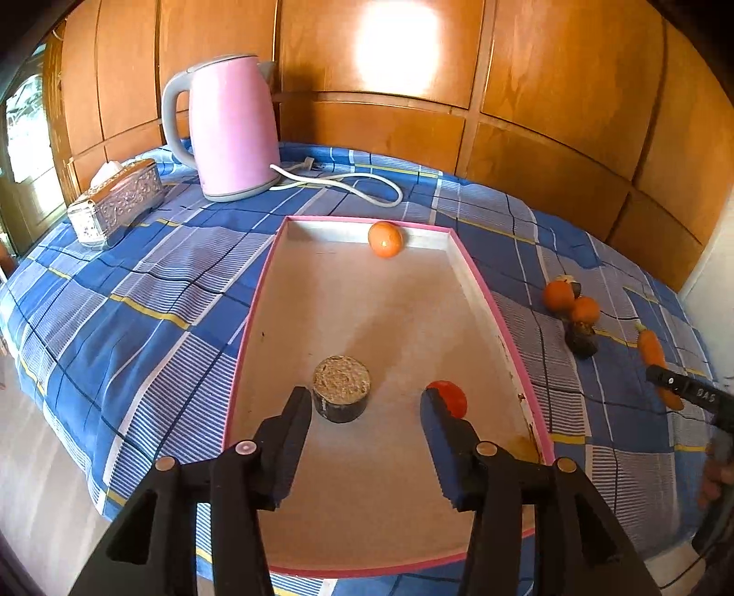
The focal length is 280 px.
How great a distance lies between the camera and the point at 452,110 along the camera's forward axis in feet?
1.308

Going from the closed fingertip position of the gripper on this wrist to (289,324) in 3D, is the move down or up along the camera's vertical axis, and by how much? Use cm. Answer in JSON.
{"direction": "up", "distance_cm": 3.0}

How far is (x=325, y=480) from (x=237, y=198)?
1.369ft

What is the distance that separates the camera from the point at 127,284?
0.248 meters

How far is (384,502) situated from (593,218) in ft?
2.162

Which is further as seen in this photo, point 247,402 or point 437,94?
point 437,94

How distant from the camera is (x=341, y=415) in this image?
6.40 inches

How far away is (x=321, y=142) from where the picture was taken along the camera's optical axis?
49.1cm

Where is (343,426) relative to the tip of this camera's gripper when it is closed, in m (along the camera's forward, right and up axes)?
(0.039, -0.013, -0.033)

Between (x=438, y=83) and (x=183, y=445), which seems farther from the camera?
(x=438, y=83)

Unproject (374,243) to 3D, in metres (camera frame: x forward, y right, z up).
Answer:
(0.283, 0.010, 0.078)

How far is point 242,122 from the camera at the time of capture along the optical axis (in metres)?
0.314

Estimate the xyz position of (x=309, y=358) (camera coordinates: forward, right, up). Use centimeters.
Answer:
(20.2, -4.0, -2.9)

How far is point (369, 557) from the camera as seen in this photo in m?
0.113

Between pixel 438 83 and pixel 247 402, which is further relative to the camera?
pixel 438 83

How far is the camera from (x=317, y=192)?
15.98 inches

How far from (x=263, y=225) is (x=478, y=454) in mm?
347

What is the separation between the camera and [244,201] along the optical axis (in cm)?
38.3

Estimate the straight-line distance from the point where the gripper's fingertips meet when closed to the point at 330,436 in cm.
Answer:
5.5

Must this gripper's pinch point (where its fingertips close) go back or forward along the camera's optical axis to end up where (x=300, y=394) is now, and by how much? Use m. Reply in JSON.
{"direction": "back", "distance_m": 0.026}

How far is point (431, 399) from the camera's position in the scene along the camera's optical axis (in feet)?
0.359

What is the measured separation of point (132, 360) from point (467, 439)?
250 millimetres

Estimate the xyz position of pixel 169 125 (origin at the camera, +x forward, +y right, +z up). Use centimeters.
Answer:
(29.9, -32.5, 32.1)

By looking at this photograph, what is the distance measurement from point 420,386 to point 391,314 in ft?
0.235

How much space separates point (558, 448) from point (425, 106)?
551mm

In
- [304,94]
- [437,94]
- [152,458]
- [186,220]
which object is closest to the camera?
[152,458]

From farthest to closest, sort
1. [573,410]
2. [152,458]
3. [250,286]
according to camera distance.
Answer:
[250,286]
[573,410]
[152,458]
